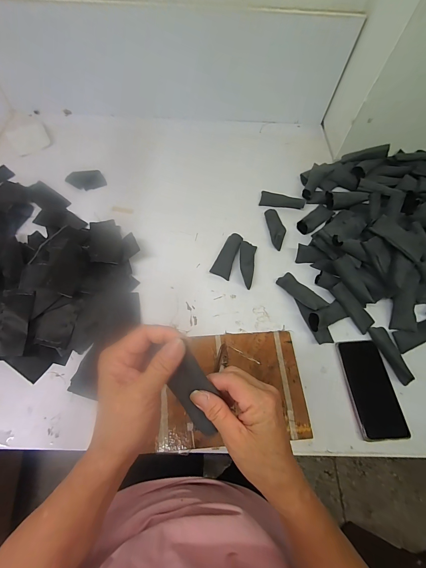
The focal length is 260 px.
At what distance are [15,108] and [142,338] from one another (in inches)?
37.50

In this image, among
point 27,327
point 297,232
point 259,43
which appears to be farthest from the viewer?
point 259,43

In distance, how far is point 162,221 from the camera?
615 mm

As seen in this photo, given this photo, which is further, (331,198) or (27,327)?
(331,198)

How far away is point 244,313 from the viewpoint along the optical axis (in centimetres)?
51.4

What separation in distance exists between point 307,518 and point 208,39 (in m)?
0.969

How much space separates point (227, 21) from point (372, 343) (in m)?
0.840

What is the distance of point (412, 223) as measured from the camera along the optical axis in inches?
22.59

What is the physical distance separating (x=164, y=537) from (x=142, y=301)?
350 mm

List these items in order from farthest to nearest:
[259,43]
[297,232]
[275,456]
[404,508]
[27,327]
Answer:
[404,508], [259,43], [297,232], [27,327], [275,456]

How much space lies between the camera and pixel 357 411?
0.434m

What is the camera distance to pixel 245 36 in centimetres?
71.7

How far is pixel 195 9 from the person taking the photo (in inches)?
26.27

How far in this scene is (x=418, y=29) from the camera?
0.539m

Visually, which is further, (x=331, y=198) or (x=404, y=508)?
(x=404, y=508)

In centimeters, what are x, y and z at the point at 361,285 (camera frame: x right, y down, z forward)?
(28.1, 0.4, 51.1)

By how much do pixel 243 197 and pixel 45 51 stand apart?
0.660 m

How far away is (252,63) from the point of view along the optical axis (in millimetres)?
752

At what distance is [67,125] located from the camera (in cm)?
81.3

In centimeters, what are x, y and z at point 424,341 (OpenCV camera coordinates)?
(39.1, 10.9, 50.0)

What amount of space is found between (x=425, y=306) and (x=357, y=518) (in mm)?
933

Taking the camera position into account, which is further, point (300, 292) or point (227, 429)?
point (300, 292)

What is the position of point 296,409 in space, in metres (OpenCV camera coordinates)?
(0.137, 0.208, 0.427)
